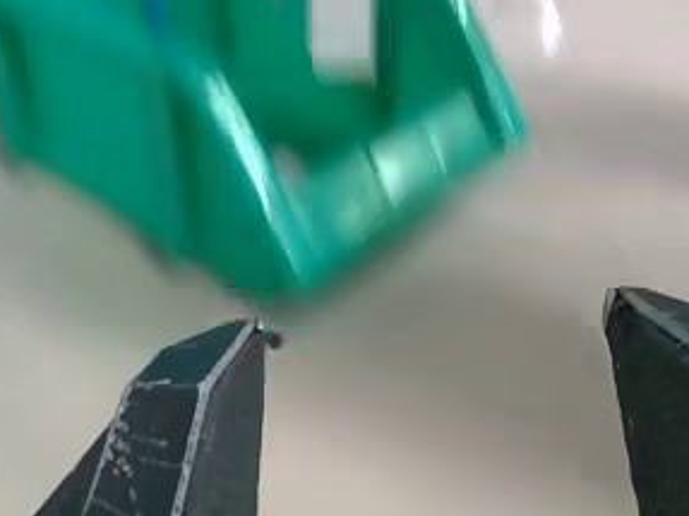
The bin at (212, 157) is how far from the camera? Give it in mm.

It's 249 millimetres away.

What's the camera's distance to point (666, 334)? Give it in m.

Around 0.086 metres.

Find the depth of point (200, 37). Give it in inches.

14.2 inches from the camera.

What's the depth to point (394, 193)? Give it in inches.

Point (394, 193) sits about 10.9 inches away.

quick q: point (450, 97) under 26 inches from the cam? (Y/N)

Y.

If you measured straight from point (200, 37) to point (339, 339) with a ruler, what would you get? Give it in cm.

I get 14.8 centimetres.

